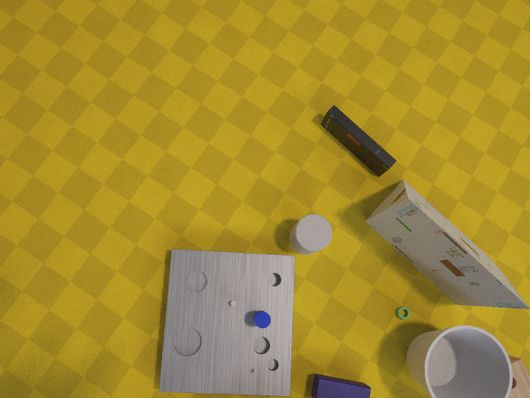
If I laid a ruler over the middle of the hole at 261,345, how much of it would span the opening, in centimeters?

1.8 centimeters

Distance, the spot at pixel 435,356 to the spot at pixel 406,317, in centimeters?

5.4 centimeters

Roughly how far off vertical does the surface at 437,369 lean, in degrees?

90 degrees

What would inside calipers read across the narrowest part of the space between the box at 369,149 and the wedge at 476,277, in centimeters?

2.3 centimeters

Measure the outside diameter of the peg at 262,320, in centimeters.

1.6 centimeters

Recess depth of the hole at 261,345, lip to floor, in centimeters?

1.1 centimeters

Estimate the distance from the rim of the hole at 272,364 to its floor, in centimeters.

1.0 centimeters

